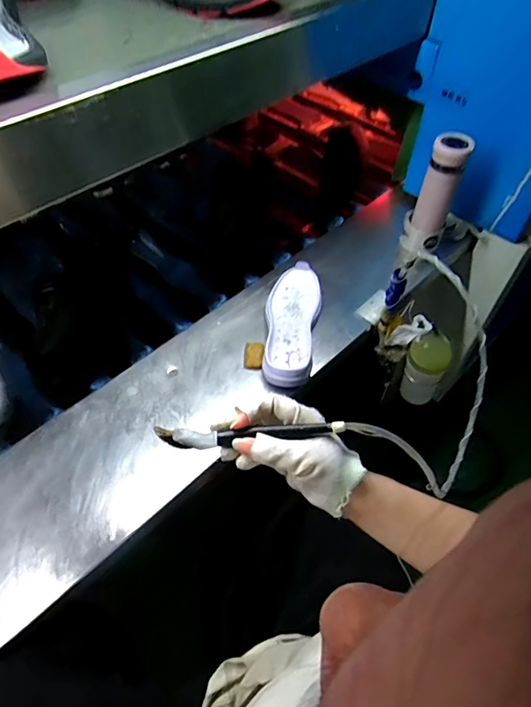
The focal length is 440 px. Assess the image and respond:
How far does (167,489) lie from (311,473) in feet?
1.057

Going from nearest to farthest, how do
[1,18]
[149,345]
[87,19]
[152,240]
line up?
[1,18]
[87,19]
[149,345]
[152,240]

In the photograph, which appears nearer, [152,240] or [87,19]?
[87,19]

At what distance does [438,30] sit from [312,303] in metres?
0.542

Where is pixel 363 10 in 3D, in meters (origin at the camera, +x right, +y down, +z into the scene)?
(0.174, -0.611, 0.779)

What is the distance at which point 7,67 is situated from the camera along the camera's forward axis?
425mm

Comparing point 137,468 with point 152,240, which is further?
point 152,240

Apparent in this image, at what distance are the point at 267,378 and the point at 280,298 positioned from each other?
183 mm

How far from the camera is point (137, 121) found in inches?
32.69

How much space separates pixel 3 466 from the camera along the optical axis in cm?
64.3

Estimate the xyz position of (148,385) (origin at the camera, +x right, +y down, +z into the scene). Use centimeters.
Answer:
(-19.6, 5.3, 73.5)

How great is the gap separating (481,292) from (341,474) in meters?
0.897

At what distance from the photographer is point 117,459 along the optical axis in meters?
0.653

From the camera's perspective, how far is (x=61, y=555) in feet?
1.888

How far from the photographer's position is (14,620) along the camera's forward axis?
1.734 ft

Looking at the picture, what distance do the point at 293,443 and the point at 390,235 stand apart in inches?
29.21

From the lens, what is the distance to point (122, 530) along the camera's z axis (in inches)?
23.37

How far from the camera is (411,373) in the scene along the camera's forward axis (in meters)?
0.840

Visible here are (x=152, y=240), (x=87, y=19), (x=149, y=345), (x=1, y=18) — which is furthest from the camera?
(x=152, y=240)

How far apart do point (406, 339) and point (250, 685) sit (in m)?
0.610

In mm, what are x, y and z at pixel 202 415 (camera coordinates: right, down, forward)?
(-100, 98, 695)

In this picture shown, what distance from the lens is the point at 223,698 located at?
457 millimetres

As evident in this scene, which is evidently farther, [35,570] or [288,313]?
[288,313]
